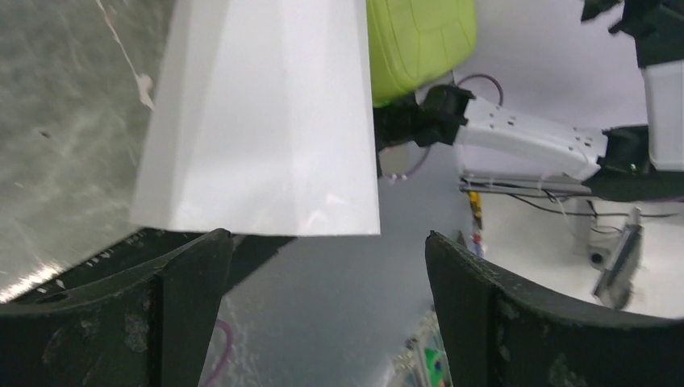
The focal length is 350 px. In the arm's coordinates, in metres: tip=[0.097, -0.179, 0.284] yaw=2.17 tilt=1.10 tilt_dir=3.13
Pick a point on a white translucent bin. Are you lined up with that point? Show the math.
White translucent bin: at (267, 113)
Spot straight below the gripper: (197, 213)
Offset right in the image ≈ 0.042 m
Offset up in the image ≈ 0.068 m
Image right, in the arm's axes = (cos(yaw), sin(yaw)) = (cos(2.17), sin(2.17)) = (-0.564, 0.826)
Image up, in the arm's axes = (-sin(yaw), cos(yaw)) = (-0.826, -0.564)
Move = offset right * image right + offset up * image up = 0.042 * (-0.564, 0.826) + 0.068 * (-0.826, -0.564) = (-0.080, -0.004) m
Target = tip + move = (0.097, -0.179) + (-0.080, -0.004) = (0.017, -0.183) m
Distance to move = sqrt((-0.080)^2 + (-0.004)^2) = 0.080 m
Lined up (within 0.02 m)? 0.080 >= 0.02, so no
